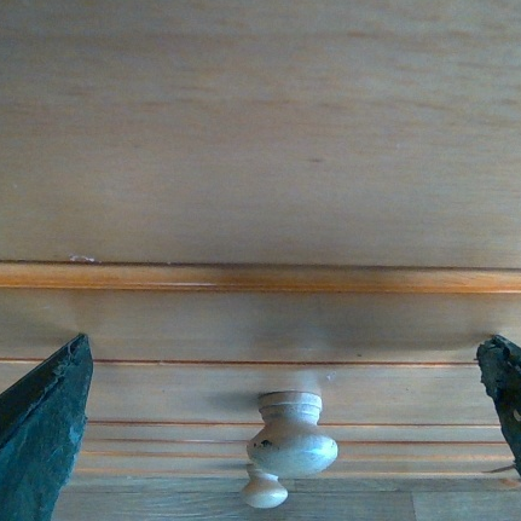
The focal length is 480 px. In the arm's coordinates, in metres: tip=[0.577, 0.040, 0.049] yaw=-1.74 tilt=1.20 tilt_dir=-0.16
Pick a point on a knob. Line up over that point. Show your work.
Knob: at (291, 440)
Going straight down, the gripper lands at: (277, 344)
Error right in the picture ≈ 0.004 m
Error up in the picture ≈ -0.008 m
Picture right, in the arm's axes = (cos(yaw), sin(yaw)) = (cos(-1.74), sin(-1.74)) = (-0.168, -0.986)
Picture up, in the arm's axes = (-sin(yaw), cos(yaw)) = (0.986, -0.168)
Move = error right · picture right + error up · picture up = 0.004 · (-0.168, -0.986) + (-0.008) · (0.986, -0.168) = (-0.009, -0.003) m
Goal = tip + move = (0.577, 0.040) + (-0.009, -0.003) = (0.568, 0.037) m
Length of the move = √((-0.009)² + (-0.003)²) = 0.009 m
Lined up before moving (within 0.02 m)? 0.009 < 0.02, so yes
